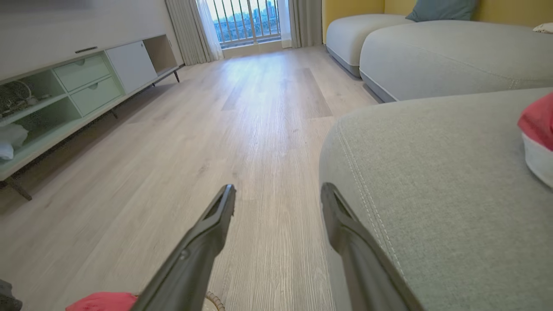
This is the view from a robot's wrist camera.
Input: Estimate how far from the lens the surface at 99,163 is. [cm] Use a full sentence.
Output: Seen from the camera, the surface at 99,163 lies at a depth of 117.3 centimetres.
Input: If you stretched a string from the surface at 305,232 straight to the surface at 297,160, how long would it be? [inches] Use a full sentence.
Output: The surface at 305,232 and the surface at 297,160 sit about 13.8 inches from each other.
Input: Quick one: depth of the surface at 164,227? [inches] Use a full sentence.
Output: In camera coordinates, the surface at 164,227 has a depth of 28.0 inches.
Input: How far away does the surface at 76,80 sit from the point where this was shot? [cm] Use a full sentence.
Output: From the viewpoint of this photo, the surface at 76,80 is 125.7 centimetres away.
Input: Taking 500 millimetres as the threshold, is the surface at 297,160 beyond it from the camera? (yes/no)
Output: Yes
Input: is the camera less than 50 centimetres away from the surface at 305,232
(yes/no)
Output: No
